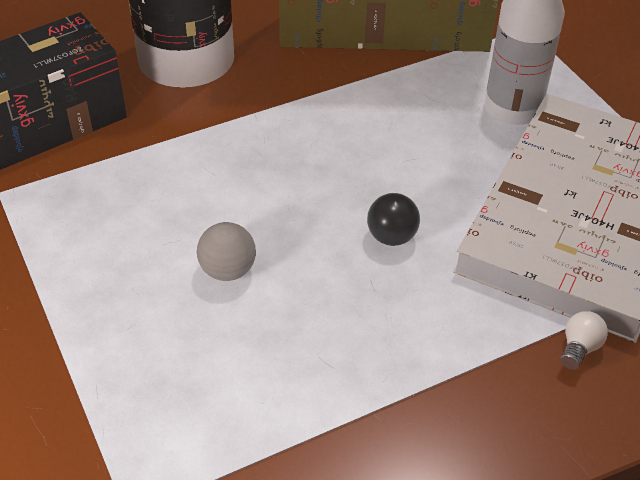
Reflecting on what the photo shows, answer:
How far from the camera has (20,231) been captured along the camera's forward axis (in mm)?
761

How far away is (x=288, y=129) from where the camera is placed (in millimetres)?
844

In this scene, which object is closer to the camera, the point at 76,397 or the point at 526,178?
the point at 76,397

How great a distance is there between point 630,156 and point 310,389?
0.327 m

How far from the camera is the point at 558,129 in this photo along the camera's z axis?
811mm

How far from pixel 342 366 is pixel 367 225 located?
134 millimetres

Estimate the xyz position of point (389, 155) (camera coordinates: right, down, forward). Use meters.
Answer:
(0.058, -0.070, 0.824)

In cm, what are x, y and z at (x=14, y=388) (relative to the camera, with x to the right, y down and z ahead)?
(-20.5, 10.0, 66.8)

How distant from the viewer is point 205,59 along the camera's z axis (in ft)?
2.846

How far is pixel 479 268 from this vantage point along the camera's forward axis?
2.379 feet

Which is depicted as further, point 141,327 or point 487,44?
point 487,44

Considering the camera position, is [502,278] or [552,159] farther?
[552,159]

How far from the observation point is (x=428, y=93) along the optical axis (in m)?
0.878

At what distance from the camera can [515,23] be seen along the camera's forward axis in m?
0.782

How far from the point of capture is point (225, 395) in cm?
66.4

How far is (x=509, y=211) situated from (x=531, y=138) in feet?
0.285

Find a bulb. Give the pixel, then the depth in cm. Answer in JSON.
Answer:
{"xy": [583, 338], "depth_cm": 67.4}

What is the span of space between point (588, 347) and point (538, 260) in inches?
2.97
